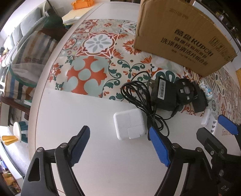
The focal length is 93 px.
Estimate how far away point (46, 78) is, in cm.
17.4
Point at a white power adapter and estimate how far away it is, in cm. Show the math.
Pixel: (129, 124)
Endpoints: (115, 127), (144, 121)
Size in pixels = sqrt((144 - 115)**2 + (127 - 121)**2) = 30 px
Actual size ~ 4.4 cm
Depth = focal length * actual size / size in pixels = 93 * 4.4 / 30 = 13.6 cm
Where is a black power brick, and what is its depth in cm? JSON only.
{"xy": [164, 95], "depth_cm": 13.8}
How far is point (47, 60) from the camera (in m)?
0.243
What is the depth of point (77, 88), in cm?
17.1
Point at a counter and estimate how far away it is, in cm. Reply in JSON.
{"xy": [93, 150], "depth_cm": 14.8}
